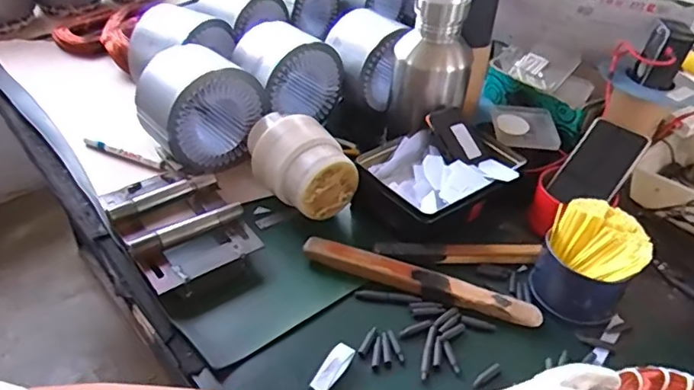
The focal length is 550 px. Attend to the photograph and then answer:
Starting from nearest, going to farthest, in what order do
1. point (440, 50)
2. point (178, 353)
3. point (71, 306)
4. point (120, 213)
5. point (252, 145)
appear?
1. point (178, 353)
2. point (120, 213)
3. point (252, 145)
4. point (440, 50)
5. point (71, 306)

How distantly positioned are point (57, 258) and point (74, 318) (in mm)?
263

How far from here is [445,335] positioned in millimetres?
594

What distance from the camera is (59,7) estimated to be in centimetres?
122.0

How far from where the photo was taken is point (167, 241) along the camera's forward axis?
626 millimetres

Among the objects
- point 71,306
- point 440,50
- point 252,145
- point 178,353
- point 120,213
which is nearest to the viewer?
point 178,353

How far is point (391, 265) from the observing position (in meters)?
0.650

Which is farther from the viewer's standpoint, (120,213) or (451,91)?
(451,91)

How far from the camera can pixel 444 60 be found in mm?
825

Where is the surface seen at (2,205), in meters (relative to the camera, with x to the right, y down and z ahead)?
(-1.166, 0.035, 1.858)

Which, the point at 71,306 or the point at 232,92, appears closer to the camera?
the point at 232,92

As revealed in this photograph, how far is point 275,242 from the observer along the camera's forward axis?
695 millimetres

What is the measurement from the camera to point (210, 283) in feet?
2.037

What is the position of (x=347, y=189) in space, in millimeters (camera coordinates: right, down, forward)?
(0, -7, 710)

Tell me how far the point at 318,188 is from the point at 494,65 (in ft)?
1.666

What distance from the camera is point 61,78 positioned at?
1.056m

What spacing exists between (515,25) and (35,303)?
4.837ft

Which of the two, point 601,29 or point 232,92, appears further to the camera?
point 601,29

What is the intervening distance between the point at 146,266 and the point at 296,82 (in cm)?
37.6

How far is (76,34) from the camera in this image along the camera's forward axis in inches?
43.69

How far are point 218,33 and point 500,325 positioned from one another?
648mm

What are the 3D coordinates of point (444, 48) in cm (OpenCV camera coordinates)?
(14.5, -21.8, 81.7)

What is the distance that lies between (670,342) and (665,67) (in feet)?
1.292
